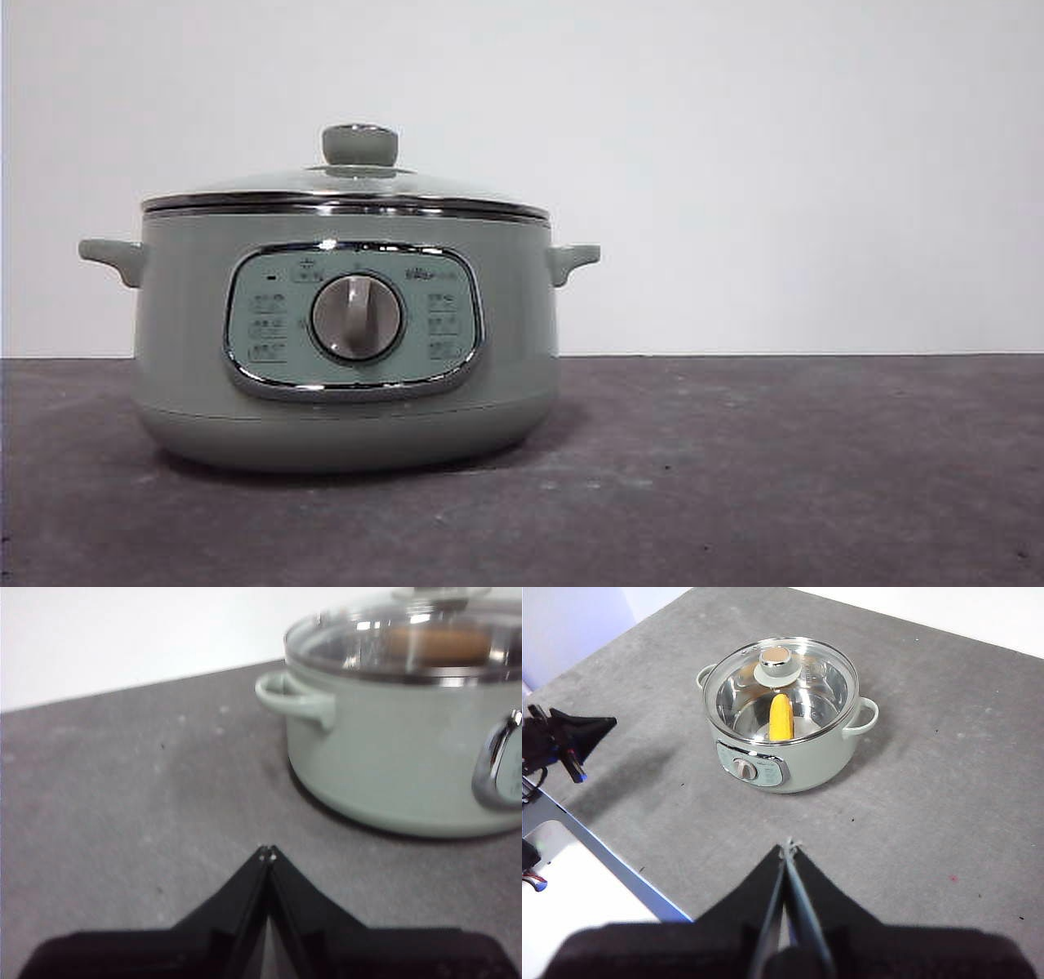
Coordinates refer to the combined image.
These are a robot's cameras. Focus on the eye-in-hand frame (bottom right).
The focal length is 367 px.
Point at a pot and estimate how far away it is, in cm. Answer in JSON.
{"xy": [791, 754], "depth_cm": 50.6}
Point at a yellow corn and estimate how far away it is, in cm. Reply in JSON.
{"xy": [781, 718], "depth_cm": 59.9}
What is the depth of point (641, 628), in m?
0.931
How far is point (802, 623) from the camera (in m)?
0.881
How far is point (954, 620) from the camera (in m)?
0.791
